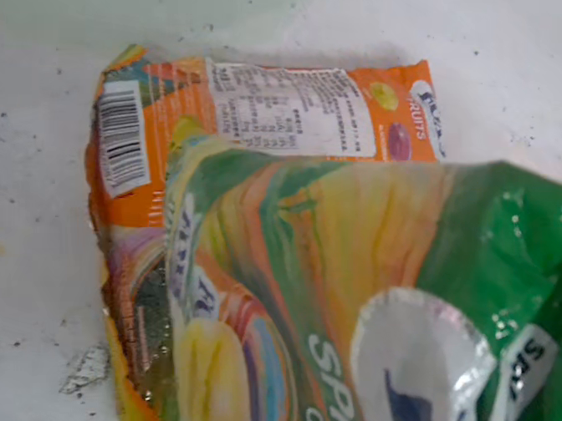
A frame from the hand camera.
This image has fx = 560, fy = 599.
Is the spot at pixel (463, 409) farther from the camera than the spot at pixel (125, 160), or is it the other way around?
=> the spot at pixel (125, 160)
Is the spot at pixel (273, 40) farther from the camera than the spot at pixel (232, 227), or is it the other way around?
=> the spot at pixel (273, 40)
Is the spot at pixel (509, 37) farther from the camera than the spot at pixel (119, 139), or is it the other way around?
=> the spot at pixel (509, 37)
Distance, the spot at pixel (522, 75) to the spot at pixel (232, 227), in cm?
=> about 26 cm
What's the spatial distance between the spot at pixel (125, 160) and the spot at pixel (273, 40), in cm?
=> about 10 cm
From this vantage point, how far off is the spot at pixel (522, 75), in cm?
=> about 32 cm
